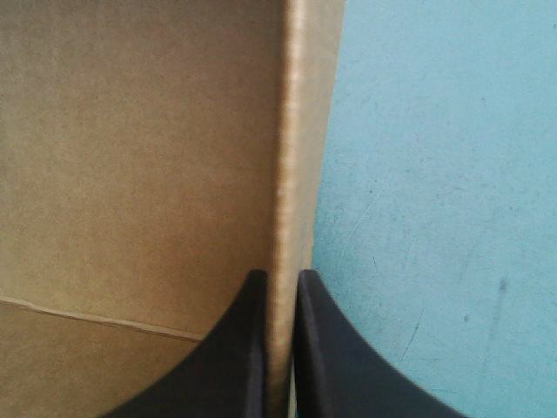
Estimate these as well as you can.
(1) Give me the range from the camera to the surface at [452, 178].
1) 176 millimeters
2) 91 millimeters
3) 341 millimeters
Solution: 3
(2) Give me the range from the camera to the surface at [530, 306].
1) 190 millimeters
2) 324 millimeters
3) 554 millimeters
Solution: 2
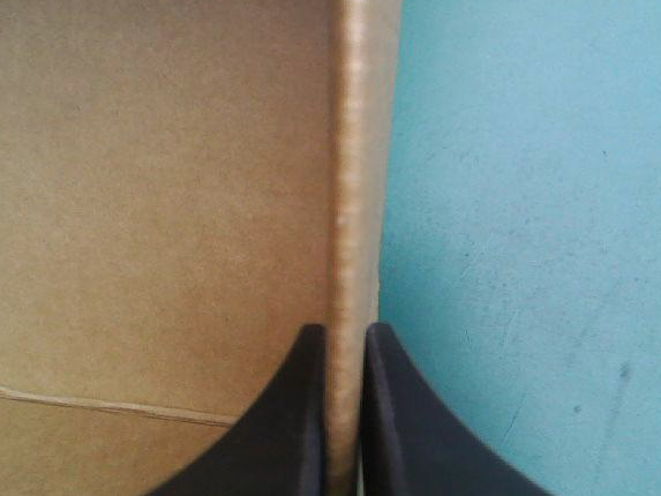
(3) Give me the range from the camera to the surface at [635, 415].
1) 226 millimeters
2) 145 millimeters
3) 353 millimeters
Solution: 3
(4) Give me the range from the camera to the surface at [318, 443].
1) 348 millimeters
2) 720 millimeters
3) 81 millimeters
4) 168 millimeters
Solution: 3
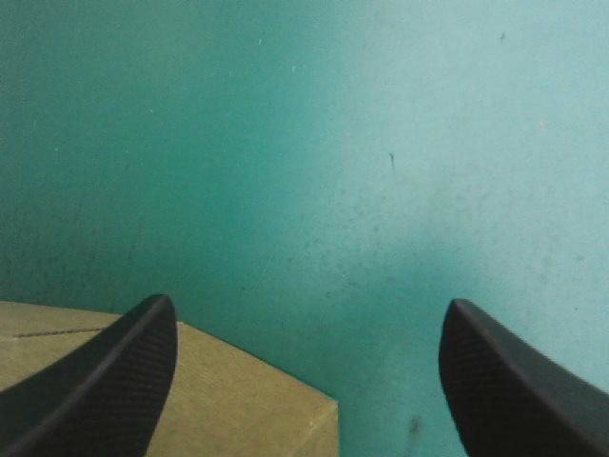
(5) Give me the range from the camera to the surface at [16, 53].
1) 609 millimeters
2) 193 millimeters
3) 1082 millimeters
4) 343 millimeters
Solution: 4
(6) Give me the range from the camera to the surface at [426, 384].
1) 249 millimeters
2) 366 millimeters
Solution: 1
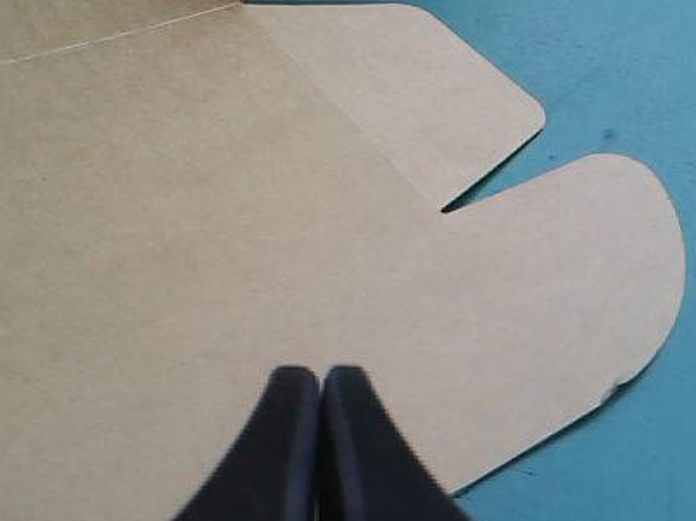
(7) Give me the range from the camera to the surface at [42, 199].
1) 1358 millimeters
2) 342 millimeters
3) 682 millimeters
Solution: 2
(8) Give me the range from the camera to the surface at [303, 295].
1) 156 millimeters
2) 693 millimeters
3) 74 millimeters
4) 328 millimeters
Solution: 4
